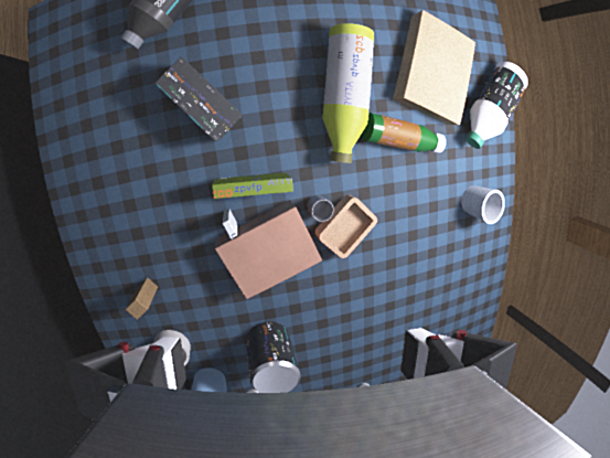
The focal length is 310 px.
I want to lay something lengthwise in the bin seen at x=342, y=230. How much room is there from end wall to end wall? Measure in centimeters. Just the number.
6.8
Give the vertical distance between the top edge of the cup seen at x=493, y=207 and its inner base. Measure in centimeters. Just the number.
5.9
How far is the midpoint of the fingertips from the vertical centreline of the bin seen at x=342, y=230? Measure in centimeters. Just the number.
14.2
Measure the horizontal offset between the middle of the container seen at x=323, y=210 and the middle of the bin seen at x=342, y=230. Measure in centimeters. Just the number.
5.5
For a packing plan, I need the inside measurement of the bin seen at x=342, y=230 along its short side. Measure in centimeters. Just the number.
4.6
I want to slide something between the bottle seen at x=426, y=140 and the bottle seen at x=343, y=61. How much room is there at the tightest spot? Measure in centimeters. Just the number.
0.9
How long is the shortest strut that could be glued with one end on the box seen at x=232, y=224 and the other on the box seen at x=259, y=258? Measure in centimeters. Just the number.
0.7
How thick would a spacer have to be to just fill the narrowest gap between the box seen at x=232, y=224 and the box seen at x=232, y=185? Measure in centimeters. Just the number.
2.7
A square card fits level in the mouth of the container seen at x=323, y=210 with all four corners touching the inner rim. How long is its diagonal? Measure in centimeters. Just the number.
2.9
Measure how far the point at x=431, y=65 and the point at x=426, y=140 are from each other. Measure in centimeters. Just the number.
11.8
